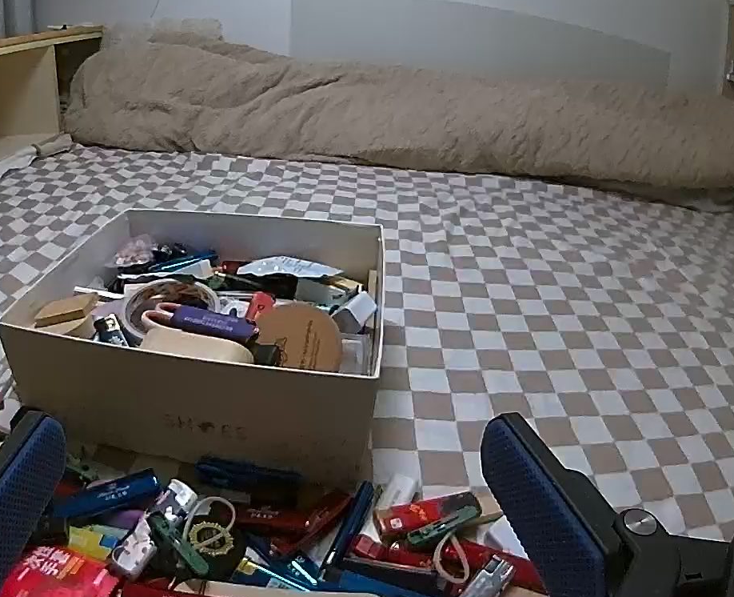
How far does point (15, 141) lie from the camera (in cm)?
100.5

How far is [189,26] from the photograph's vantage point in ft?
3.775

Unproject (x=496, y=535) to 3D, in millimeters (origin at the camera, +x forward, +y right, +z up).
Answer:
(323, 100, -171)

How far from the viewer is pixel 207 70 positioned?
107.3 centimetres

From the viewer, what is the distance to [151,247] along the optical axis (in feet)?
1.715

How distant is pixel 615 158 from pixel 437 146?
1.392ft

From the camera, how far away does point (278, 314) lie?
386 mm

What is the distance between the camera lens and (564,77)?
1256mm

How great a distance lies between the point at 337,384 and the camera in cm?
31.7

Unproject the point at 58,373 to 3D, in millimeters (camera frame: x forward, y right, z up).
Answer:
(330, -239, -63)

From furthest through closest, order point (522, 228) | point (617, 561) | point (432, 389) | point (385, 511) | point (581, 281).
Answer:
point (522, 228) → point (581, 281) → point (432, 389) → point (385, 511) → point (617, 561)

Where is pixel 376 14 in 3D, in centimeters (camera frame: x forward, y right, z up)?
(120.9, 5.7, 78.0)

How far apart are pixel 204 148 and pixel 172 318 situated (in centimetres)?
81.7

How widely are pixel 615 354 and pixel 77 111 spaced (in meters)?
1.270

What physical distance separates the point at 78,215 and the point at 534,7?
1.280 metres

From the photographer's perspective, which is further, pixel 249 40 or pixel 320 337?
pixel 249 40

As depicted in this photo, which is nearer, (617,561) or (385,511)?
(617,561)

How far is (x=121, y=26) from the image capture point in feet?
3.735

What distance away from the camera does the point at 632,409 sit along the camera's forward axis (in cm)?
46.3

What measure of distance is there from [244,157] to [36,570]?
998 mm

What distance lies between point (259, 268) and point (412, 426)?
21.9cm

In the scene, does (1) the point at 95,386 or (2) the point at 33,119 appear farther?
(2) the point at 33,119

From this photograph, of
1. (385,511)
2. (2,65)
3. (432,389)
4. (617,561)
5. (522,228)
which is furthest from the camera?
(2,65)
